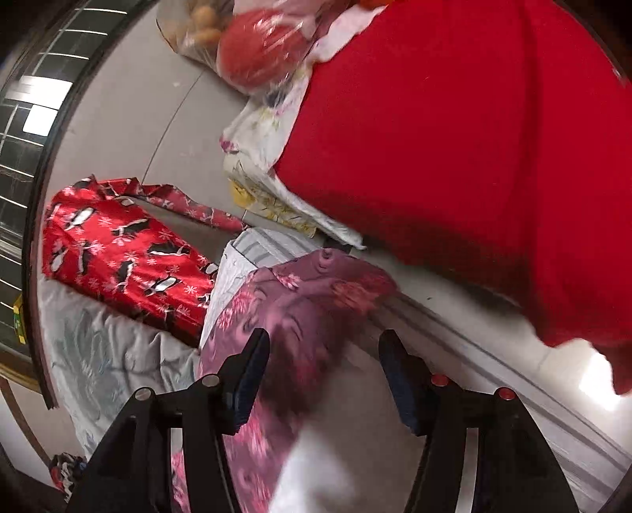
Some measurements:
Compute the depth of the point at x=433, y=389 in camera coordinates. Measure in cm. 6.7 cm
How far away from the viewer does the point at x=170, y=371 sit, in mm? 226 mm
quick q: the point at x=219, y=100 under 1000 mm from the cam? yes
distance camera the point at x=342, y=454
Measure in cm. 9.0 cm
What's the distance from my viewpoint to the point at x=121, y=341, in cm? 21.3 cm
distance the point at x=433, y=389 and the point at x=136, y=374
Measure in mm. 311 mm
